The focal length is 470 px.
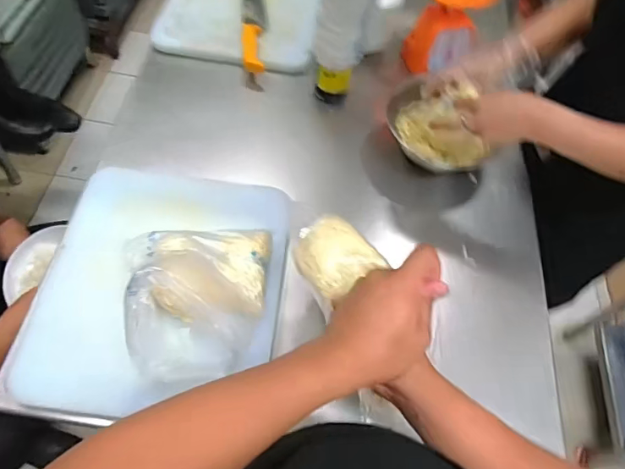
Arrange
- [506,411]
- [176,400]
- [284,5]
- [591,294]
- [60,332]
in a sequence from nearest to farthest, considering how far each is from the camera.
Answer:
[176,400] → [60,332] → [506,411] → [284,5] → [591,294]

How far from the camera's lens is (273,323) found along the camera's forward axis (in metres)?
0.699

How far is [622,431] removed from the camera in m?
1.481

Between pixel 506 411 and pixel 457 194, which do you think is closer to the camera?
pixel 506 411

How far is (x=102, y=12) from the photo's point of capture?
1998mm

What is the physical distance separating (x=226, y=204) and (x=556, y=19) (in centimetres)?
65.4

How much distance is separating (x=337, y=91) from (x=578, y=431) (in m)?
1.394

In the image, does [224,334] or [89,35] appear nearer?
[224,334]

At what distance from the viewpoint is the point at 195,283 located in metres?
0.544

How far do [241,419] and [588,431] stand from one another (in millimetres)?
1574

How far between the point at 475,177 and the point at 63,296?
2.372 feet

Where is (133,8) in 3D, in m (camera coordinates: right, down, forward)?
(-0.837, -1.049, 2.175)

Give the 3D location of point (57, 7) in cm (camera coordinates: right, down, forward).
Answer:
(-95.4, -84.9, 173.7)

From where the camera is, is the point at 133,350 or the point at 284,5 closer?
the point at 133,350

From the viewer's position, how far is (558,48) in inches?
33.25

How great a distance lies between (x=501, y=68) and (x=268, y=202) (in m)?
0.466

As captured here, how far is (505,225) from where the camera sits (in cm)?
86.9

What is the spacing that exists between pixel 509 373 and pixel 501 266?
21.4 cm

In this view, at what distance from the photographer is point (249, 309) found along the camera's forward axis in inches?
23.77

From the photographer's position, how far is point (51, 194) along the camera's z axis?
1.807 metres

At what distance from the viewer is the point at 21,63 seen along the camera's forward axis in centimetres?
160.7

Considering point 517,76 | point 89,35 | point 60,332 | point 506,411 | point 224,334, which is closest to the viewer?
point 224,334

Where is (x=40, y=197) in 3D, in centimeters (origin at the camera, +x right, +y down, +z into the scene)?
(-108.8, -14.6, 184.1)
